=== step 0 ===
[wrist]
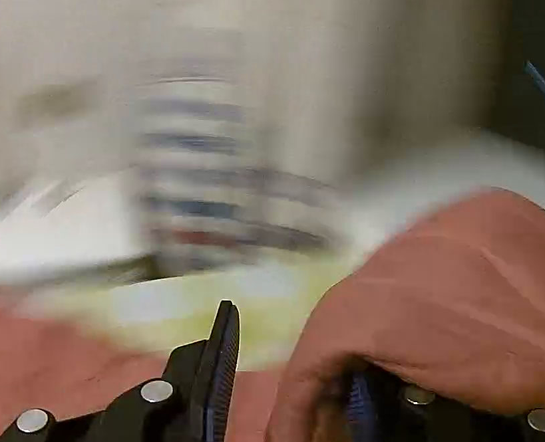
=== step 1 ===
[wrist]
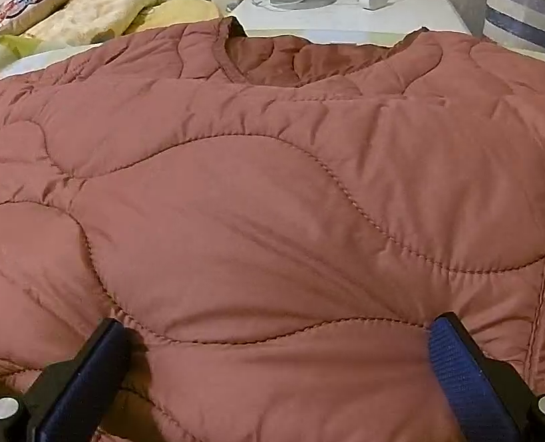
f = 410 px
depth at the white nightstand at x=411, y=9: 786 millimeters
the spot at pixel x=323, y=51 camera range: 280 millimeters
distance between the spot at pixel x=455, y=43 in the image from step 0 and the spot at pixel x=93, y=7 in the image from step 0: 814 millimeters
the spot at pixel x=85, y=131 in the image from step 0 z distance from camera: 967 millimeters
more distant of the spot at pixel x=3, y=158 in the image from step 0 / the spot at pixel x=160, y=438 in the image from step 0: the spot at pixel x=3, y=158 in the image from step 0
